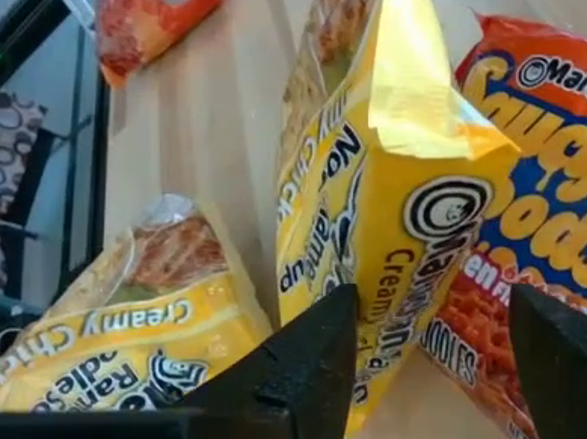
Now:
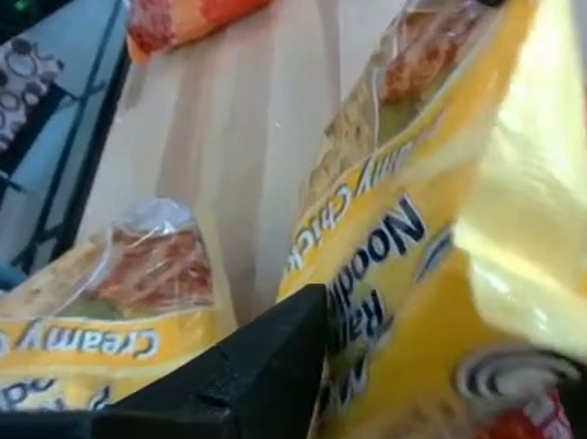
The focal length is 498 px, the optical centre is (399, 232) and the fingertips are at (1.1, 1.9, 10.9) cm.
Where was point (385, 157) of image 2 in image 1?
[335, 104]
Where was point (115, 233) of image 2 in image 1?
[135, 231]
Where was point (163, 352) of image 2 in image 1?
[197, 313]
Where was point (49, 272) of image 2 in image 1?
[89, 273]
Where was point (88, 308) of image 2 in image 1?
[129, 294]
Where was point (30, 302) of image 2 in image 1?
[82, 299]
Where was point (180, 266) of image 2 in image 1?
[194, 245]
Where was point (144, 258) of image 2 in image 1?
[163, 246]
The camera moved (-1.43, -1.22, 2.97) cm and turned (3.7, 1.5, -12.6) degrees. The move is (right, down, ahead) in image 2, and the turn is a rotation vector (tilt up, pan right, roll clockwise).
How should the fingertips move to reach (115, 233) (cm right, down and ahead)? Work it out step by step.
Same point in image 1: (135, 231)
Lens distortion: small
With the camera's turn undone = (135, 231) rotated by (-3.7, -1.5, 12.6) degrees = (122, 203)
Shift in y = 203 - 233 = -30 px
Pixels from centre = 203 - 232 = -29 px
Depth = (focal length · move down - pixels from centre · move ahead) / shift = (498 · (-1.22) - (-29) · 2.97) / (-30) = (-607.56 - (-86.13)) / (-30) = -521.43 / (-30) = 17.4 cm
Right of the camera = (x - centre x) · depth / focal length = (115 - 399) · 17.4 / 498 = -9.9 cm
Down from the camera = (y - centre y) · depth / focal length = (233 - 232) · 17.4 / 498 = 0.0 cm
From the fingertips = (right, down, depth) - fingertips = (-9.9, 0.0, 17.4) - (1.1, 1.9, 10.9) = (-11.0, -1.9, 6.5) cm
Between the fingers? no
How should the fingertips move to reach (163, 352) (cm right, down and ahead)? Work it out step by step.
Same point in image 1: (197, 313)
Lens distortion: small
With the camera's turn undone = (197, 313) rotated by (-3.7, -1.5, 12.6) degrees = (163, 299)
Shift in y = 299 - 352 = -53 px
Pixels from centre = 299 - 232 = 67 px
Depth = (focal length · move down - pixels from centre · move ahead) / shift = (498 · (-1.22) - 67 · 2.97) / (-53) = (-607.56 - 198.99) / (-53) = -806.55 / (-53) = 15.2 cm
Right of the camera = (x - centre x) · depth / focal length = (163 - 399) · 15.2 / 498 = -7.2 cm
Down from the camera = (y - centre y) · depth / focal length = (352 - 232) · 15.2 / 498 = 3.7 cm
From the fingertips = (right, down, depth) - fingertips = (-7.2, 3.7, 15.2) - (1.1, 1.9, 10.9) = (-8.3, 1.8, 4.3) cm
Between the fingers? no
